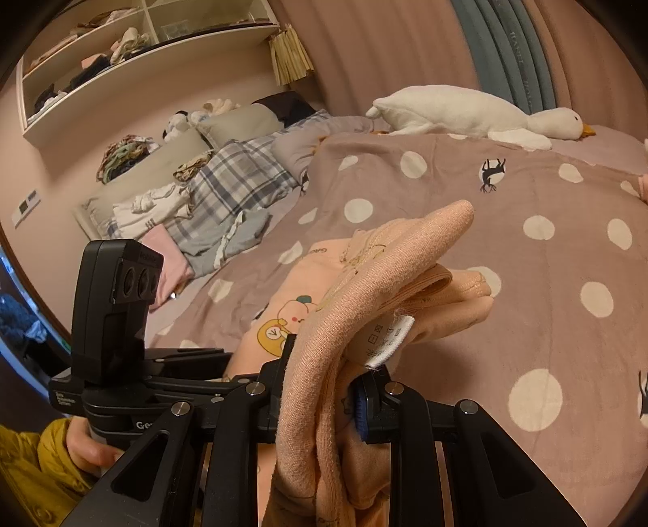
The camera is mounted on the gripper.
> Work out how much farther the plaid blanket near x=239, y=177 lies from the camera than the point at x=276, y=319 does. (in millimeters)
Roughly 620 mm farther from the camera.
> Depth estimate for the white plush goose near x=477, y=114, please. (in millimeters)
The depth is 508 mm.
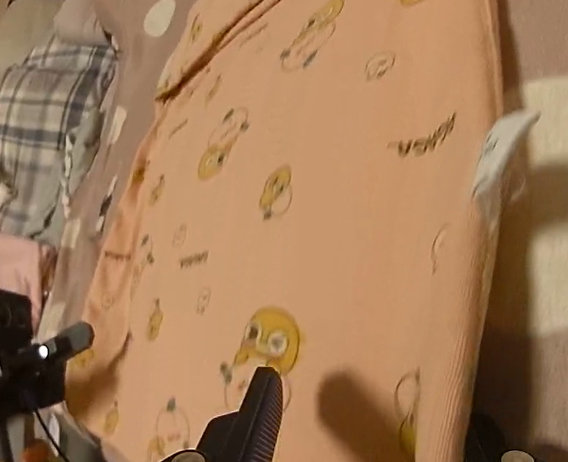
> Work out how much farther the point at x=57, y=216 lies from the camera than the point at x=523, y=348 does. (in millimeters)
Roughly 709 mm farther from the camera.
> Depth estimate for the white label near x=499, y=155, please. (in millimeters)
The depth is 94 mm.
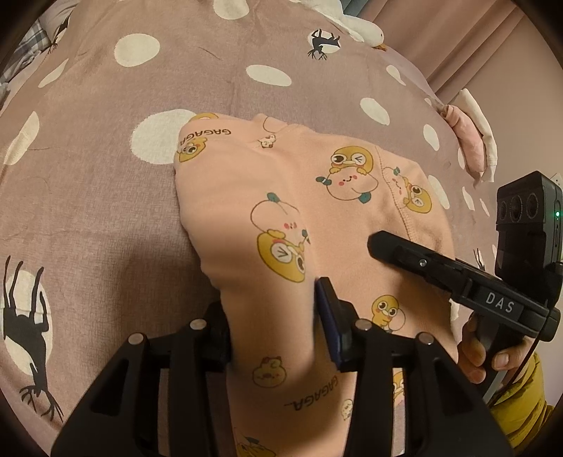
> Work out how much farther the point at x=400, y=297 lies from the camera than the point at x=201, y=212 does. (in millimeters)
Roughly 28 mm farther from the camera.
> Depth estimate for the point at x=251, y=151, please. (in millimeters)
The depth is 134 mm.
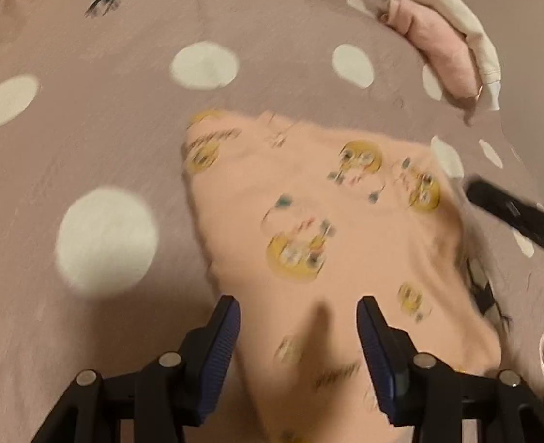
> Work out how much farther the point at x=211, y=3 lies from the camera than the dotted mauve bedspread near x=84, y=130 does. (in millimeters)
Roughly 75 mm farther from the camera.
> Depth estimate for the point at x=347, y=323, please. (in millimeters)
The depth is 143 mm.
